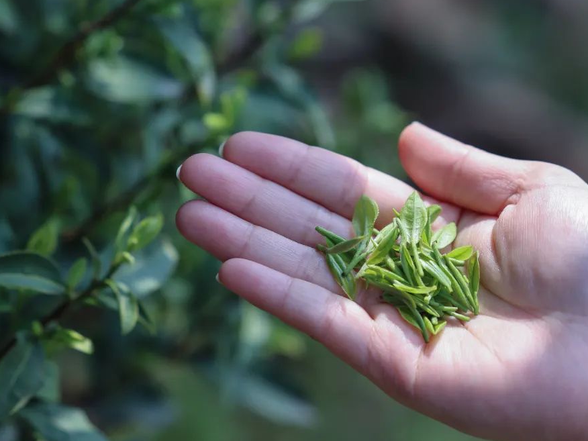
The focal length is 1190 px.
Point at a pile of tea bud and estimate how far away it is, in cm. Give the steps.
Location: (408, 264)
Endpoints: (317, 227), (477, 301)
Size in pixels = sqrt((477 - 317)^2 + (301 - 227)^2) = 176 px
Physical size ≈ 6.9 cm
Distance from the camera = focal length * physical size / size in pixels = 1190 * 6.9 / 176 = 46.7 cm
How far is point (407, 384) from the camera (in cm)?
43.1
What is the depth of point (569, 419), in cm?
43.2
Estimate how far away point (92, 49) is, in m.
0.480
